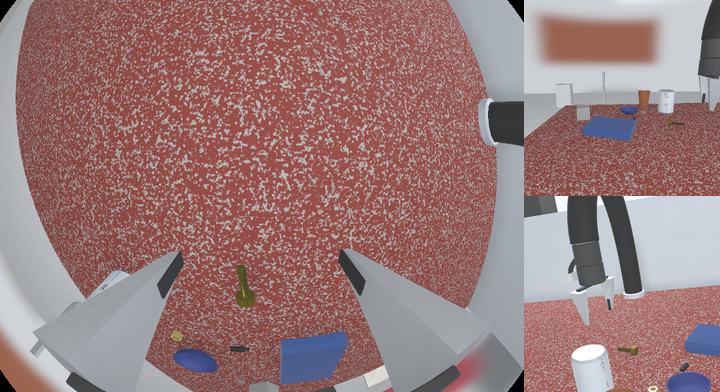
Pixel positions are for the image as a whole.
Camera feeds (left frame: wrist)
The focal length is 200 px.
I'd like to know the distance between the bowl located at (195,361) and the nut located at (176,335). Use a full sentence. The straight-line distance between the bowl located at (195,361) and the nut located at (176,335) is 10.4cm.
Depth to the bowl located at (195,361), please. Use a full sentence. Measured from the camera, the bowl located at (195,361) is 27.9cm away.
How far does the camera sit from the bolt located at (245,294)? Use a full sentence. The z-distance from the camera to the bolt located at (245,294) is 21.3cm.
